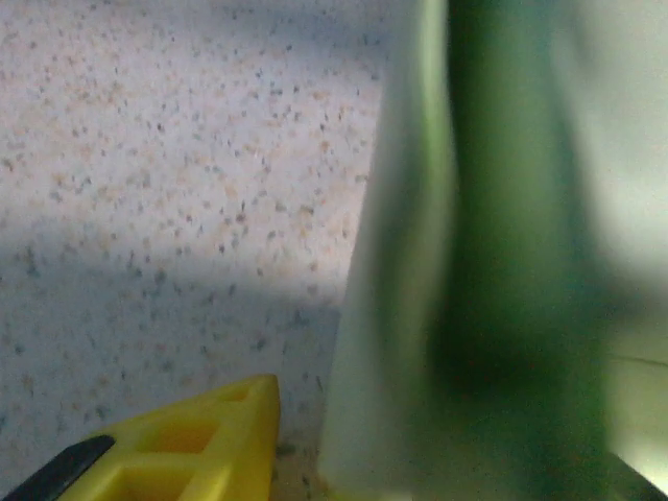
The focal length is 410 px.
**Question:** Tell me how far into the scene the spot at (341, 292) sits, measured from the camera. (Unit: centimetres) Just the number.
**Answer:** 11.5

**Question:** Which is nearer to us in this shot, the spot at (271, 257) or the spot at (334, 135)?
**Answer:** spot at (271, 257)

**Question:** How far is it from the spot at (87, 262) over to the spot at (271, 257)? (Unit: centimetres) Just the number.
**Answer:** 5.3

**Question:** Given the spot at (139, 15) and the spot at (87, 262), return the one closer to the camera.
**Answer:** spot at (87, 262)

